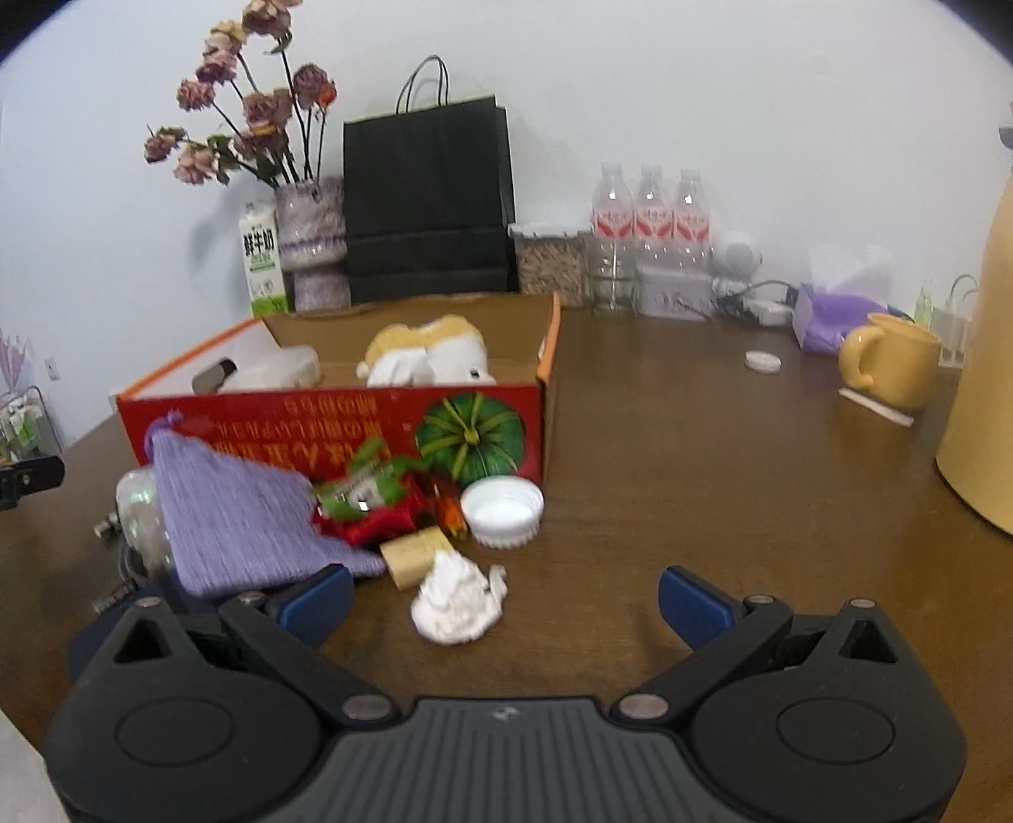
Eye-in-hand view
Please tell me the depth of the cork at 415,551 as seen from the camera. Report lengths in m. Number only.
0.216
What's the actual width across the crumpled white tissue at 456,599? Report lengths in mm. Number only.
36
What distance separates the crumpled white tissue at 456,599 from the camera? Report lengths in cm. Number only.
18.8
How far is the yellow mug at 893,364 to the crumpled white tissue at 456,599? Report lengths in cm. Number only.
46.4
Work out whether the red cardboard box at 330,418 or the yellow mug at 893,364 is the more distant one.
yellow mug
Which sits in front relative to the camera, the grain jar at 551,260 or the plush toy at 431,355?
plush toy
